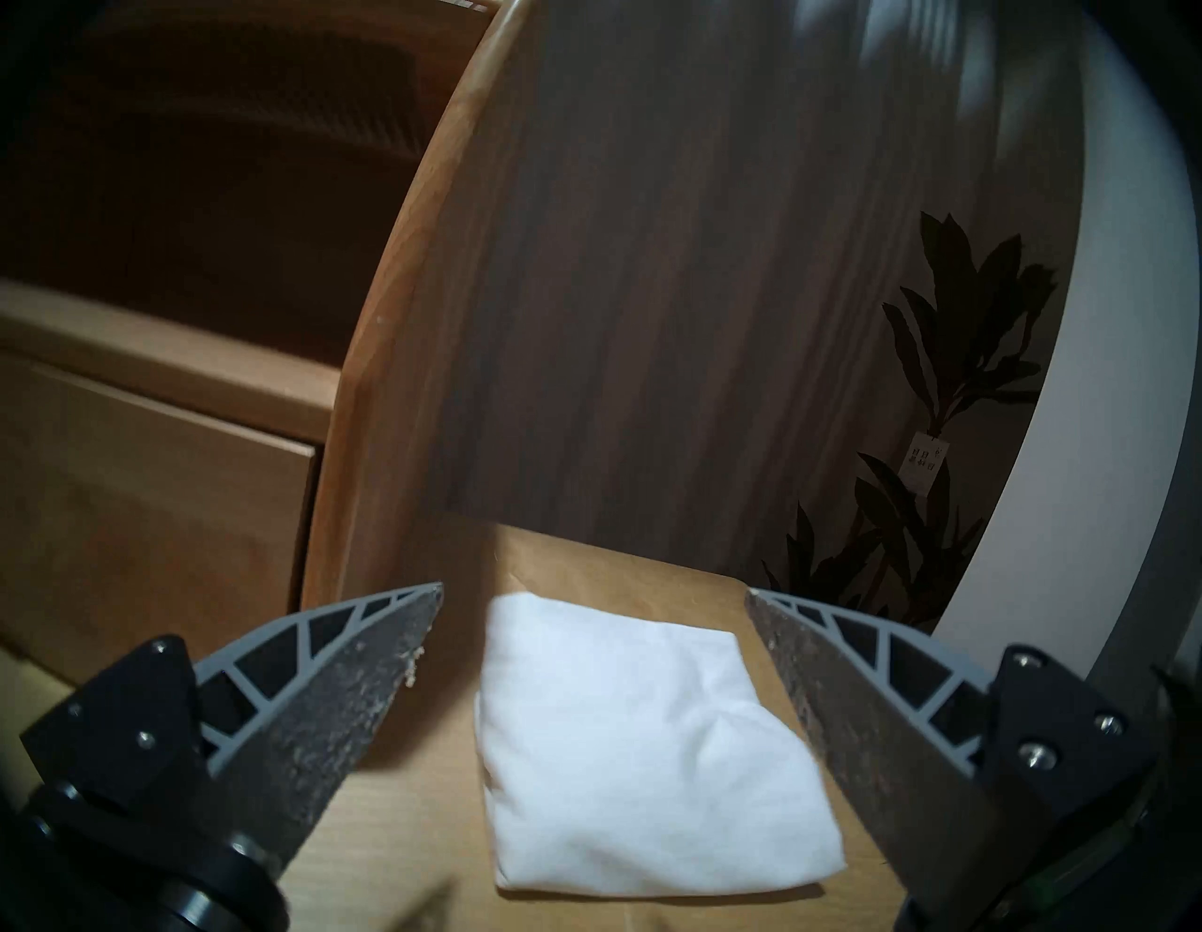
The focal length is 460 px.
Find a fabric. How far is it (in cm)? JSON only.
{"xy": [640, 774], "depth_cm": 19.9}
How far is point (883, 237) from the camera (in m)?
1.07
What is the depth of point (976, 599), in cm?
51.7
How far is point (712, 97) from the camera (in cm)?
92.4
